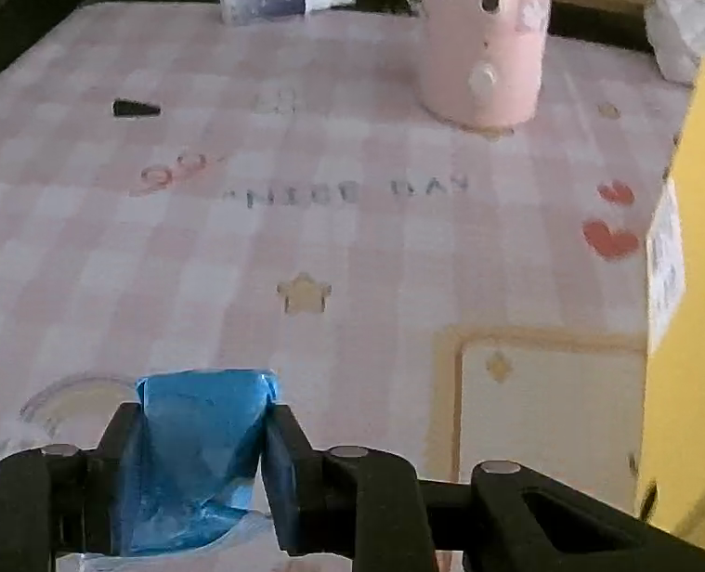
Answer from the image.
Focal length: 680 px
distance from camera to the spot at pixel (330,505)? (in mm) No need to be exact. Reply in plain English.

97 millimeters or so.

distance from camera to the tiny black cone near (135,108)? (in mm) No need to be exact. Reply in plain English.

450 millimeters or so.

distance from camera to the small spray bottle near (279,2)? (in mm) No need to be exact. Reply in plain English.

563 millimeters or so.

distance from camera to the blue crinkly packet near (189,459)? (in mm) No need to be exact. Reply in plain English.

128 millimeters or so.

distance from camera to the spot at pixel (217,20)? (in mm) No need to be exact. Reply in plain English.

576 millimeters or so.

